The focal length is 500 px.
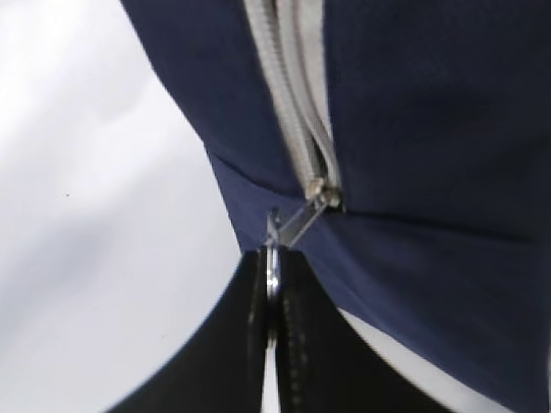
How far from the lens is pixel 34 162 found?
34.2 centimetres

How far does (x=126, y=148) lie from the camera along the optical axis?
1.070 feet

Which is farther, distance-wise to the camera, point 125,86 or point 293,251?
point 125,86

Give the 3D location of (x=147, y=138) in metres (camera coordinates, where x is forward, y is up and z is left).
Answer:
(0.326, 0.045, 0.084)

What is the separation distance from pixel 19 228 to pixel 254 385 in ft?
0.93

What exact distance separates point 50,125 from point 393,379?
35.2cm

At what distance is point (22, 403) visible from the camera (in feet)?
0.79

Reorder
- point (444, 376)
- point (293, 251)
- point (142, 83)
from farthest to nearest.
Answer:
point (142, 83) → point (444, 376) → point (293, 251)

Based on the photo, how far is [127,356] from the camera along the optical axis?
24.0 cm

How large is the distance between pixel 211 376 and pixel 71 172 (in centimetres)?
28.7

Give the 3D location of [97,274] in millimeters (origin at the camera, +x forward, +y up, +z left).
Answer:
(272, -36, 96)

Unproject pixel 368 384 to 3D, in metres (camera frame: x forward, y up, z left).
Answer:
(0.069, -0.024, -0.012)

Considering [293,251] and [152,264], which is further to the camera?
[152,264]

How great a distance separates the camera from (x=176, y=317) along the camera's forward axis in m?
0.24

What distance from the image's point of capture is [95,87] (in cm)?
37.5

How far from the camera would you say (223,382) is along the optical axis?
69mm

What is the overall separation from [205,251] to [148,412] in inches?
7.93

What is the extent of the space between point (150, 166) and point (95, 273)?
7.4 cm

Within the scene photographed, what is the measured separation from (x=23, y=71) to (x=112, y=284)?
0.816 ft

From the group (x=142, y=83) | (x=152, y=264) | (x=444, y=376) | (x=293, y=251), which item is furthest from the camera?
(x=142, y=83)

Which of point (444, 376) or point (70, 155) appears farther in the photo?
point (70, 155)

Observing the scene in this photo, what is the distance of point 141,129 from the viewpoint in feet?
1.09

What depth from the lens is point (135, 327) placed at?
0.812 feet
